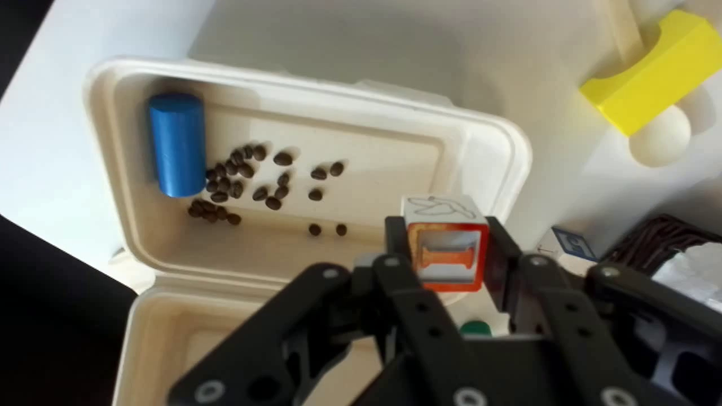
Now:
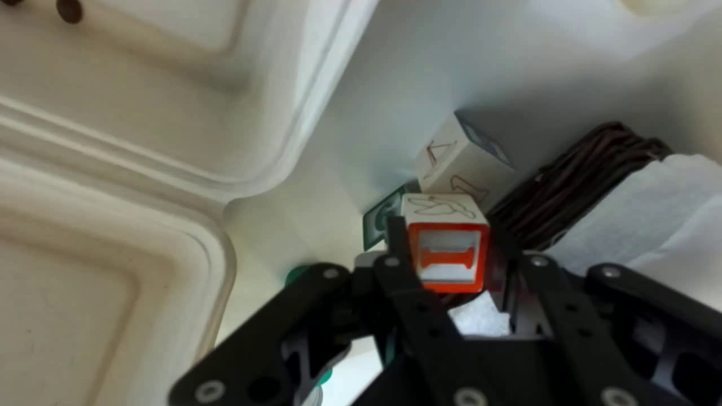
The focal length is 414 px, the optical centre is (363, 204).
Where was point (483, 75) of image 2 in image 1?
[563, 207]
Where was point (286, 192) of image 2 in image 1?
hidden
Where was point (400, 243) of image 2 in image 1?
on the gripper
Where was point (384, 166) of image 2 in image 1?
hidden
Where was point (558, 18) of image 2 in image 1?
[603, 173]
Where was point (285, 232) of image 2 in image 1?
[455, 306]
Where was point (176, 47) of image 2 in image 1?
hidden
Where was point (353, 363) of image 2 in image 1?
hidden
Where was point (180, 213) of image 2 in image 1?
hidden
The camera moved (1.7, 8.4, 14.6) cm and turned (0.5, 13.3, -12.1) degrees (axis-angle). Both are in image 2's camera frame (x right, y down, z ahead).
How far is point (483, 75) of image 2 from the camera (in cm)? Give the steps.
Match in image 1: (563, 207)
Lens distortion: small
With the camera's turn undone = (563, 207) rotated by (-0.5, -13.3, 12.1) degrees = (450, 239)
Shift in y = 239 - 75 = 164 px
Pixels from centre = 239 - 204 = 35 px
Depth = (focal length × move down - pixels from centre × move ahead) / shift = (414 × 8.4 - 35 × 14.6) / 164 = (3477.6 - 511) / 164 = 2966.6 / 164 = 18.1 cm
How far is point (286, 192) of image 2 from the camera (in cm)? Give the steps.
Match in image 1: hidden, so can't triangulate
Estimated depth ≈ 20.9 cm
